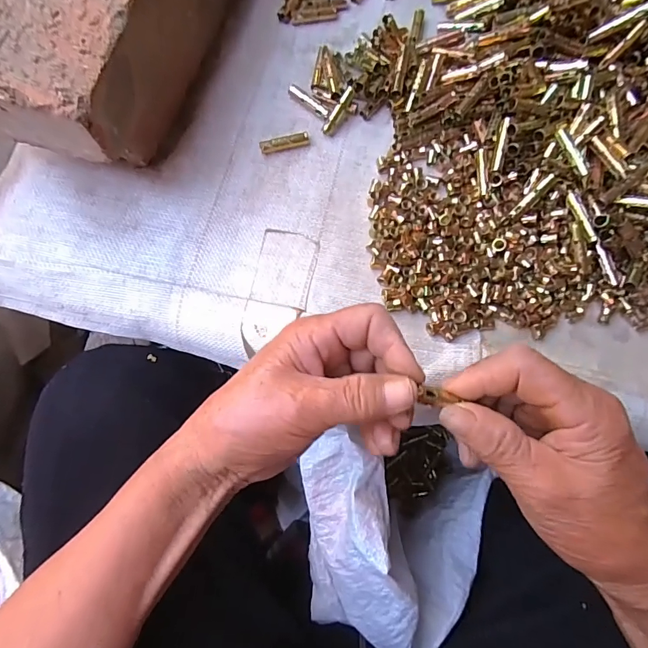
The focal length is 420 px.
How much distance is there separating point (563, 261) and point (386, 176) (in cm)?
14.8

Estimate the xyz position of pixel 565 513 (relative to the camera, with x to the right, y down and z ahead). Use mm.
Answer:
(107, 84, 184)

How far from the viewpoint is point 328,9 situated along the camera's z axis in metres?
0.37

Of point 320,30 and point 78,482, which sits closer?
point 78,482

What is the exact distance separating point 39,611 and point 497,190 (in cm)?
38.3

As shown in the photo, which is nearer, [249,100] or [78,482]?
[78,482]

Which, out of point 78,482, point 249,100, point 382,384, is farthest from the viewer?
point 249,100

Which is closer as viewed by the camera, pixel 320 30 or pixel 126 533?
pixel 126 533

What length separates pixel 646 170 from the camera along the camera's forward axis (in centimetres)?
29.8

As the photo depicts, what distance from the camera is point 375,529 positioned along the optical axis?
1.049 feet

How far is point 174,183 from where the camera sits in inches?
12.97

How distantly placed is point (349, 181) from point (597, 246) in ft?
0.63

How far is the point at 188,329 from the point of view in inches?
11.92

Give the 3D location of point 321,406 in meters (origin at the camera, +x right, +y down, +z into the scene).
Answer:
(-0.002, 0.039, 0.198)

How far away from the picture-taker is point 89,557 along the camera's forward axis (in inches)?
8.08

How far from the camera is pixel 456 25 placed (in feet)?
1.18

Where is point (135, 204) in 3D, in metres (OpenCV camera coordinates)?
(-0.147, -0.093, 0.321)

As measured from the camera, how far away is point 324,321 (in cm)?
21.7

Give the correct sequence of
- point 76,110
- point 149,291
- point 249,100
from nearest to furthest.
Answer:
point 76,110
point 149,291
point 249,100

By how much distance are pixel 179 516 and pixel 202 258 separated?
180 millimetres

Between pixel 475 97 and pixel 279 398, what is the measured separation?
0.28 m

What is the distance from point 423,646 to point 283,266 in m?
0.37

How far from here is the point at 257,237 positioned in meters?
0.32
